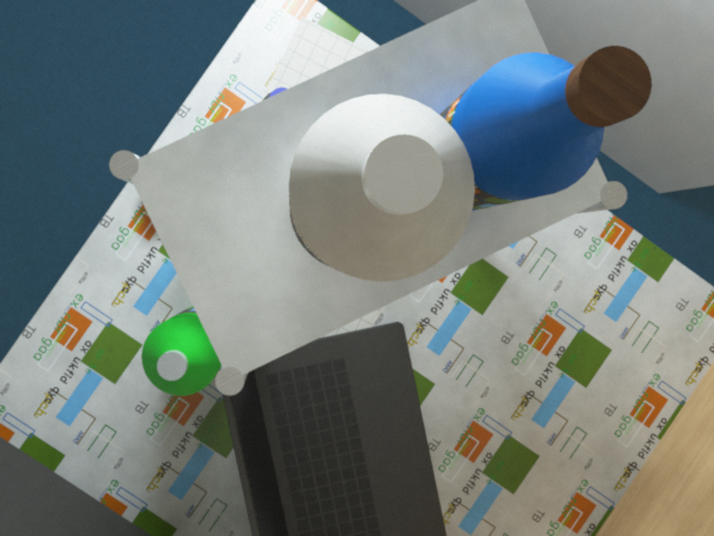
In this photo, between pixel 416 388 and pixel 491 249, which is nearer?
pixel 491 249

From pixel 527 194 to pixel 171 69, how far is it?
5.161 feet

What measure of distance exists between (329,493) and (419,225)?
91.1cm

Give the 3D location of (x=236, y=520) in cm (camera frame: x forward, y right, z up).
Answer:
(121.7, -17.0, -35.4)

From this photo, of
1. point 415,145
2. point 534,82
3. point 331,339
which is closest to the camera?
point 415,145

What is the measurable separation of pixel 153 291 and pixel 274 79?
1.113ft

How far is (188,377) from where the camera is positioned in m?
0.935

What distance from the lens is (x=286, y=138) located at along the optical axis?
635 mm

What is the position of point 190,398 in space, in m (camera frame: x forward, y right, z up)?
(1.208, -0.232, -0.182)

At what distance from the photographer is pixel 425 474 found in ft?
4.014

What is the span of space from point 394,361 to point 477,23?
65.4 cm

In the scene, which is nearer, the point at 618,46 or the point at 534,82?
the point at 618,46

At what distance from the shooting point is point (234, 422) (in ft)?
3.290

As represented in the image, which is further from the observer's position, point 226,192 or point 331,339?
point 331,339

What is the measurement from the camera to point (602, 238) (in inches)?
49.12

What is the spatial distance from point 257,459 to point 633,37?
2.875ft

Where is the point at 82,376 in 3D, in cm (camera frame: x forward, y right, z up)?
(119.7, -37.9, -15.0)

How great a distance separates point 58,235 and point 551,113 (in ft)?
5.492

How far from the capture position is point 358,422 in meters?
1.215

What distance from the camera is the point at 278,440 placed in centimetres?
120.7

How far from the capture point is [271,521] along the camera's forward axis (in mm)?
1102

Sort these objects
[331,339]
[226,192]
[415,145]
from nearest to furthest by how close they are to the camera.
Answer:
1. [415,145]
2. [226,192]
3. [331,339]

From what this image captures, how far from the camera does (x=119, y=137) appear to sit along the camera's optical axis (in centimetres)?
189.3
